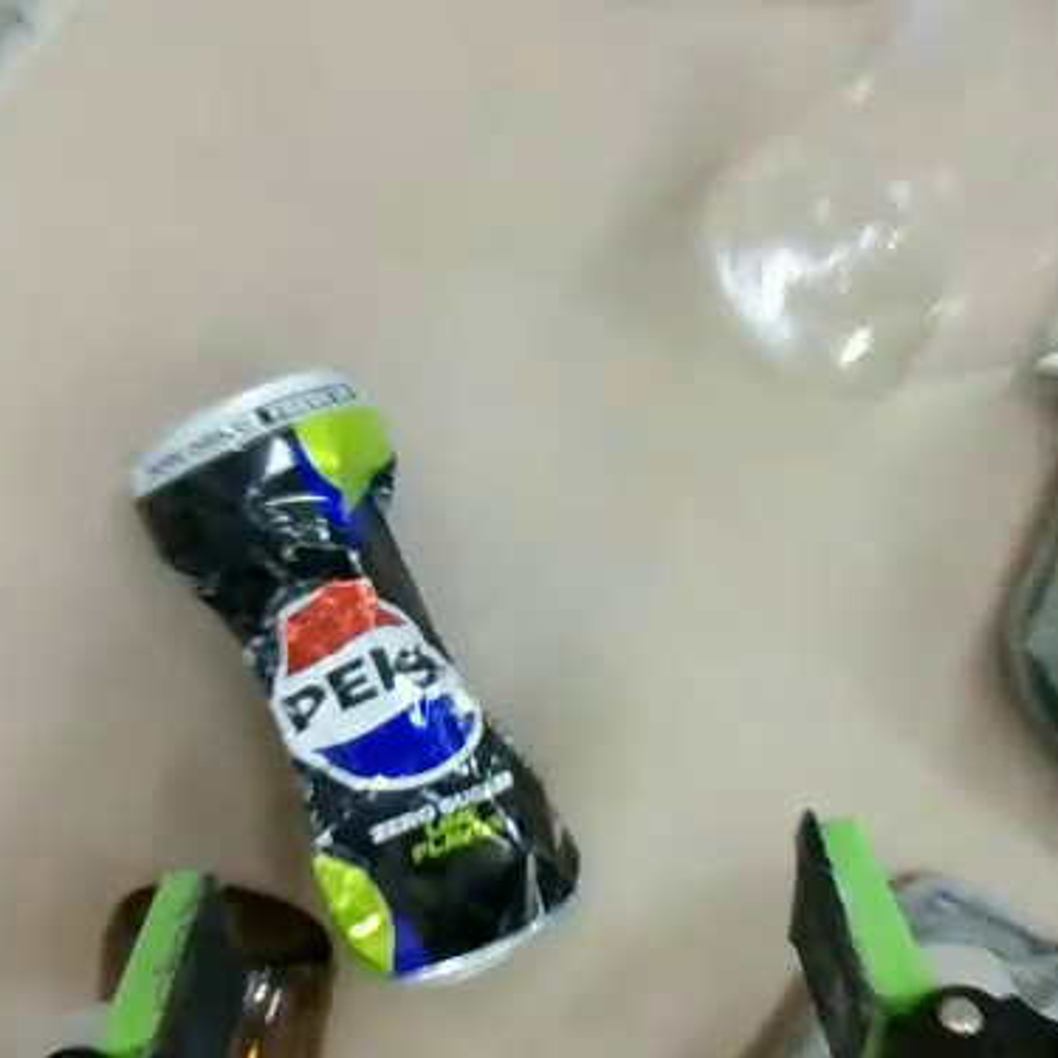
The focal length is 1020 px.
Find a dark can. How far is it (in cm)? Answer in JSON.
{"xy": [447, 856], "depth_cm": 20.8}
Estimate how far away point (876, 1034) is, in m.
0.096
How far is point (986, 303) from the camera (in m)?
0.278
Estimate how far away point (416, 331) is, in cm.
25.2
